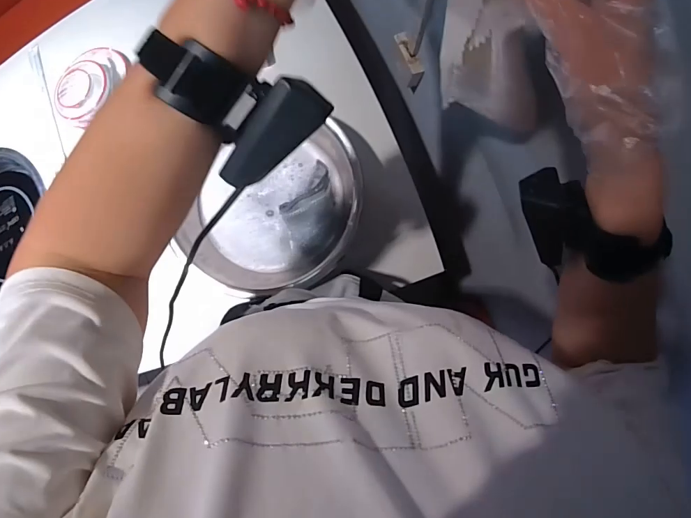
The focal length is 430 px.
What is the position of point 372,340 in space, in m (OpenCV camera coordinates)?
(0.015, 0.043, 0.229)

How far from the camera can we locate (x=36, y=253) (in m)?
0.20

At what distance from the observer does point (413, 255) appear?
0.66m

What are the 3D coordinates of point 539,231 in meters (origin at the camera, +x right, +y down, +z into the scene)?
(0.137, -0.019, 0.277)

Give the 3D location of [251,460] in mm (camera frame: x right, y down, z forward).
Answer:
(-35, 81, 156)

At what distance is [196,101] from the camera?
0.20 metres

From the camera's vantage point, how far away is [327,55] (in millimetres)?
664

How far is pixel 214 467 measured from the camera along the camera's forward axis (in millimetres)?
150

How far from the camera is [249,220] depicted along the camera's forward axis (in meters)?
0.64

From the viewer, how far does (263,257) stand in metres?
0.64

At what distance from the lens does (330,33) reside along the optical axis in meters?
0.67

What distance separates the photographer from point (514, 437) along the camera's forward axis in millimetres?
181

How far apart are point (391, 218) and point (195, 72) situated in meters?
0.50
